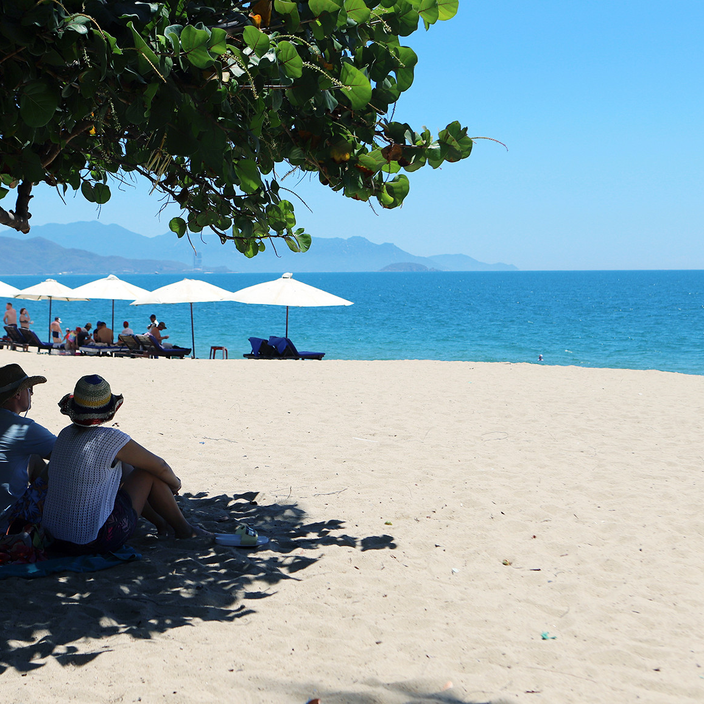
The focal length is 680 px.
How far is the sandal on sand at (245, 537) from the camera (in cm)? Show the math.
Edges: (214, 536), (269, 539)
Real size ≈ 35.2 cm
Apparent size = √((269 - 214)² + (539 - 536)²) = 55 px
Depth = focal length × real size / apparent size = 680 × 35.2 / 55 = 435.2 cm
